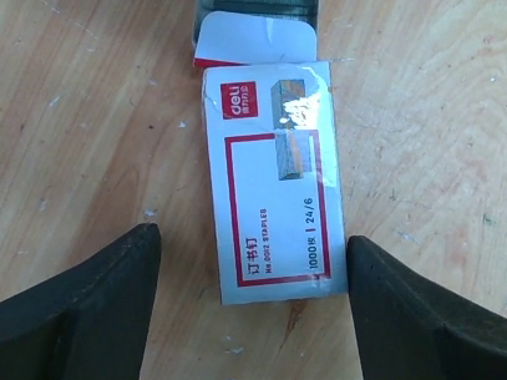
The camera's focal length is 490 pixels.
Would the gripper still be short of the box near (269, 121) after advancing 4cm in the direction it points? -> no
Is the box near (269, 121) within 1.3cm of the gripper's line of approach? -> no
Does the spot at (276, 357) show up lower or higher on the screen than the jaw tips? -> lower
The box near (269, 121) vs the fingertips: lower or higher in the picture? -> higher
